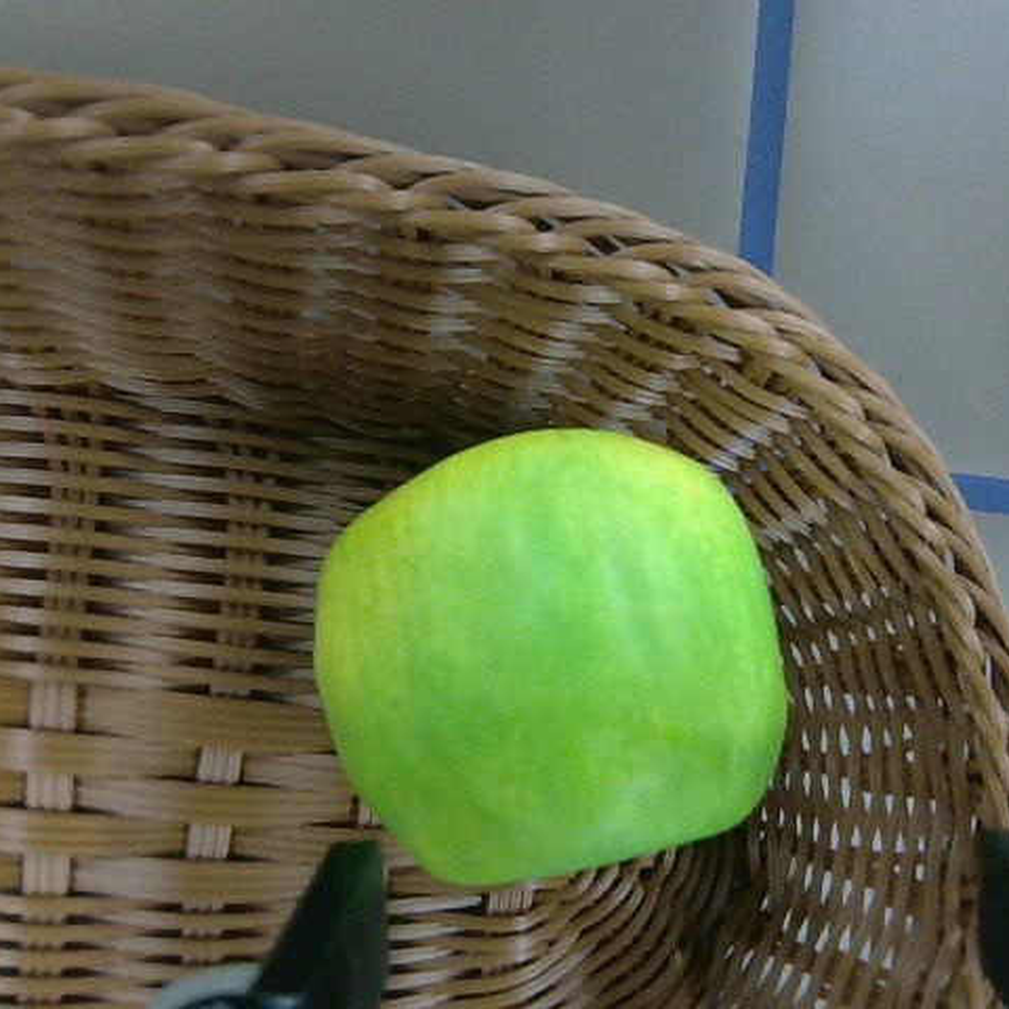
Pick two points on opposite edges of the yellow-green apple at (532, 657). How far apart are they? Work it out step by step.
Actual size: about 8.3 cm
Endpoints: (325, 709), (769, 598)
Size in pixels = sqrt((769 - 325)^2 + (709 - 598)^2) = 458 px
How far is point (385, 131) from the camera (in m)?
0.24
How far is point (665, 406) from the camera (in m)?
0.21
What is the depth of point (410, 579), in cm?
16.6
